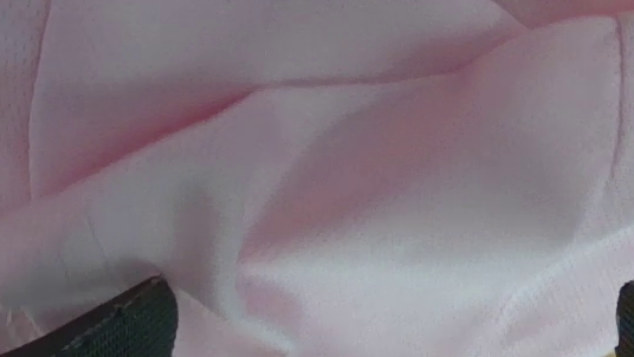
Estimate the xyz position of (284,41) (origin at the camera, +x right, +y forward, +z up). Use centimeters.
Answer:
(-0.5, 13.2, 2.3)

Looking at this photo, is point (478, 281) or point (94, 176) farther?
point (478, 281)

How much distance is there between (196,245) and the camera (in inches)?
5.47

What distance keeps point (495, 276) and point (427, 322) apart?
0.021 meters

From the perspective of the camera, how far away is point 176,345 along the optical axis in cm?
15.6

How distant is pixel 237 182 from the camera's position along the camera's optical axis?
0.136 meters

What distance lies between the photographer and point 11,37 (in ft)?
0.389

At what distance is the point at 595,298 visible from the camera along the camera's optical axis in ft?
0.631

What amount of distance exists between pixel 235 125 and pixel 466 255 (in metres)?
0.053

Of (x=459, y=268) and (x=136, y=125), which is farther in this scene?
(x=459, y=268)

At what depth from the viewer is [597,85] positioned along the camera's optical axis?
145 mm

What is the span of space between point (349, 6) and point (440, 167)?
34 millimetres

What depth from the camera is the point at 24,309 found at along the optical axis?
136mm

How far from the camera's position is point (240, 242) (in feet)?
0.461

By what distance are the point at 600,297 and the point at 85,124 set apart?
13.4 cm

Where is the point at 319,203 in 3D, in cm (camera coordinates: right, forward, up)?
(0.1, 14.3, -0.5)

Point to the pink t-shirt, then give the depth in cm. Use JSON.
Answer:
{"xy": [342, 203], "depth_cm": 14.2}
